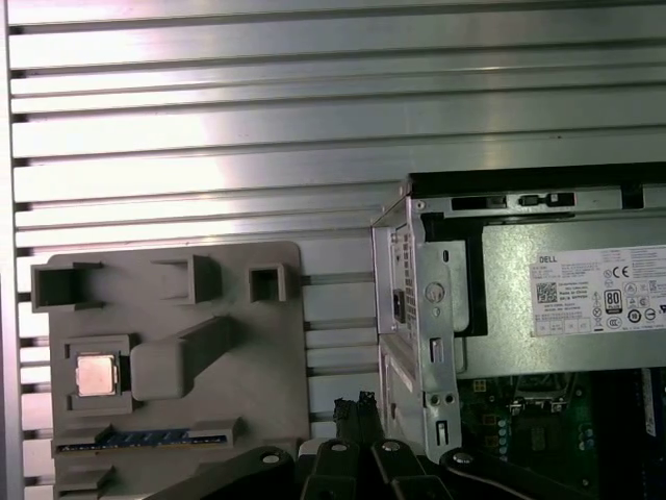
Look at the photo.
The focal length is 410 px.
- Tell me the distance from the viewpoint to the cpu located at (96, 375). Answer in centimeters.
- 33.8 cm
- Distance of point (215, 227) relative to the cpu located at (96, 375), in centimeters?
- 15.7 cm
- What's the depth to point (324, 159), in centimeters?
- 36.7 cm
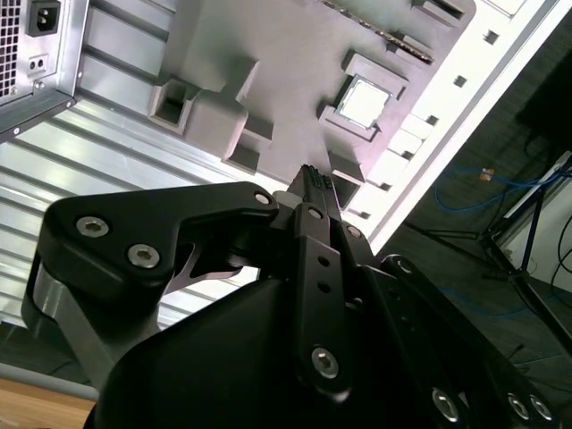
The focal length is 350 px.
- Tell me the distance from the viewpoint to point (466, 85). Answer in centimeters.
- 31.7 cm
- Distance of point (496, 265) relative to the cpu located at (365, 99), in centimeters?
- 115.2 cm
- What's the depth to the cpu located at (365, 99), in centimeters?
- 30.5 cm
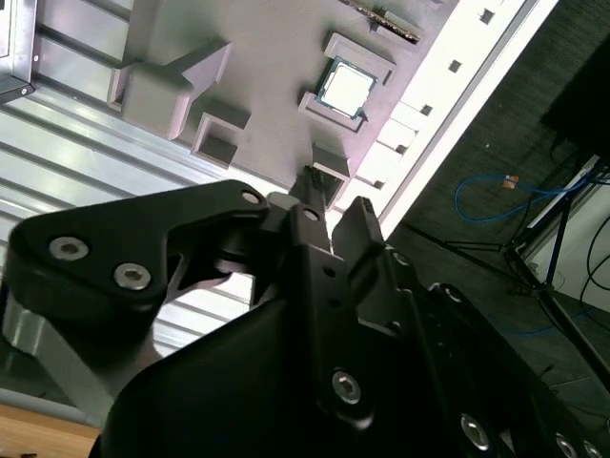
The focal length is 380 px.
- Tell me the distance from the viewpoint to point (554, 363). Answer in centimeters.
- 177.2 cm
- Distance of point (545, 242) relative to the cpu located at (345, 88), in centimeters?
- 123.7 cm
- What's the depth to the cpu located at (345, 88), in centimeters?
- 29.7 cm
